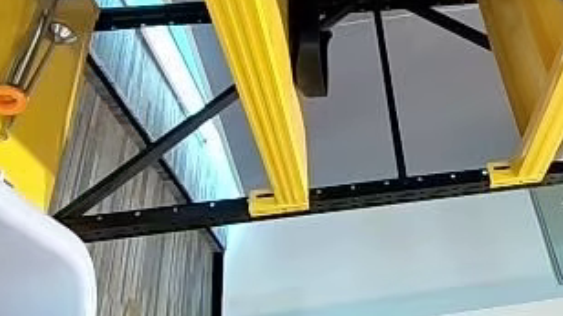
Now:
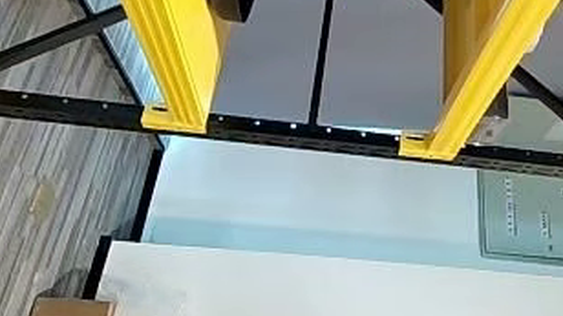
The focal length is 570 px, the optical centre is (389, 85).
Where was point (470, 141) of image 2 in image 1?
[557, 158]
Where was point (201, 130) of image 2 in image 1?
[305, 207]
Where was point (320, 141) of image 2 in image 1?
[416, 191]
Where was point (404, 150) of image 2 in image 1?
[495, 182]
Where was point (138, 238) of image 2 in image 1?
out of view
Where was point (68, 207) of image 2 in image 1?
out of view
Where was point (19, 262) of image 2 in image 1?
out of view
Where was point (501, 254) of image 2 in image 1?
out of view
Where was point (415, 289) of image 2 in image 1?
out of view
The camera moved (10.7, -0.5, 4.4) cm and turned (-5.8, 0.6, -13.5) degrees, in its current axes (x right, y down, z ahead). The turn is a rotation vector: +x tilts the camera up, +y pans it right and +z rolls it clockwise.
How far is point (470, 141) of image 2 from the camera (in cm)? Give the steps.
Same point in image 1: (557, 158)
Lens distortion: small
Without the rotation = (557, 158) rotated by (5.8, -0.6, 13.5) degrees = (534, 136)
Parallax in x = 534 − 470 = 64 px
Pixels from centre = 534 − 389 = 145 px
Depth = (focal length × move right − pixels from centre × move ahead) ÷ parallax = (570 × 10.7 − 145 × 4.4) ÷ 64 = (6099 − 638) ÷ 64 = 5461 ÷ 64 = 85.3 cm
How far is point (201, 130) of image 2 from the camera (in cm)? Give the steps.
Same point in image 1: (305, 207)
Lens distortion: small
Without the rotation = (305, 207) rotated by (5.8, -0.6, 13.5) degrees = (281, 125)
Parallax in x = 281 − 201 = 80 px
Pixels from centre = 281 − 389 = -108 px
Depth = (focal length × move right − pixels from centre × move ahead) ÷ parallax = (570 × 10.7 − (-108) × 4.4) ÷ 80 = (6099 − (-475.2)) ÷ 80 = 6574.2 ÷ 80 = 82.2 cm
